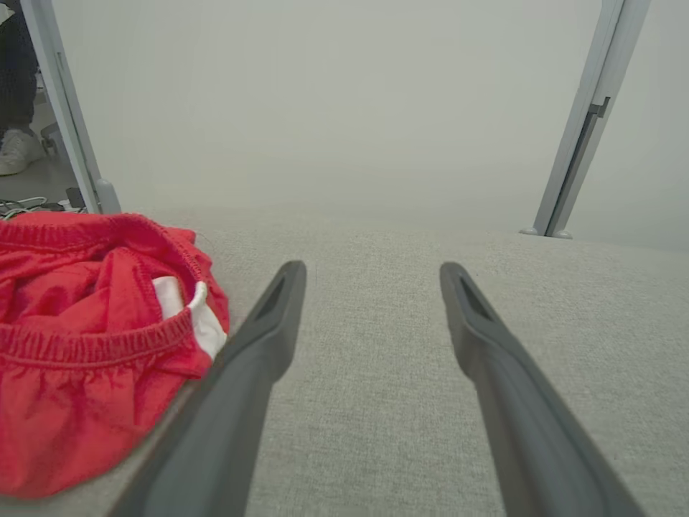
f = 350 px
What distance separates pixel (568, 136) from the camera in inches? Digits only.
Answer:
23.3
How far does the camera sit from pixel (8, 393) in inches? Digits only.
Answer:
6.8
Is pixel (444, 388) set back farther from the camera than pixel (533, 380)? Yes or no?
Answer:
yes
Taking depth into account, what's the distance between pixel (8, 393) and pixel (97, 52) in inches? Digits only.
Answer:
31.2
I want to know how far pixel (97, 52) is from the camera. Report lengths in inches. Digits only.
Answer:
28.2
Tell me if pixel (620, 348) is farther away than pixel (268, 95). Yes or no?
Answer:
no
